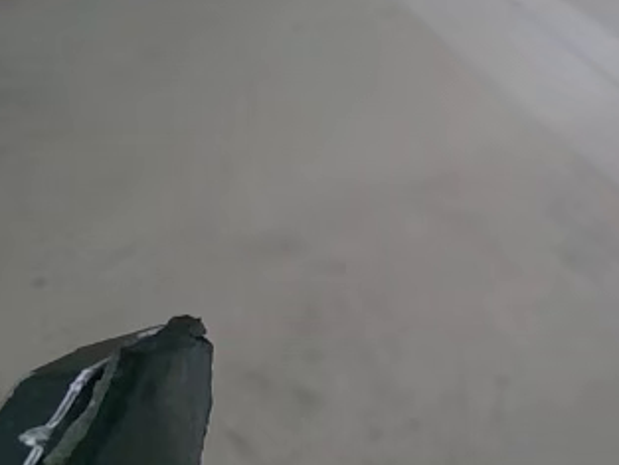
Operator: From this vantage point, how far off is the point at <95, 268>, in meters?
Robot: 0.211
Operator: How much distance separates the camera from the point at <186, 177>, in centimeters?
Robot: 23.0
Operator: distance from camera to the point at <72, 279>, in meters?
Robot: 0.209
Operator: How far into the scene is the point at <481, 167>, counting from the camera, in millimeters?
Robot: 224
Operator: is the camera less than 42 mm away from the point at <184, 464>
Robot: No
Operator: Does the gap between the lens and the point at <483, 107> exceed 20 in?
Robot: No
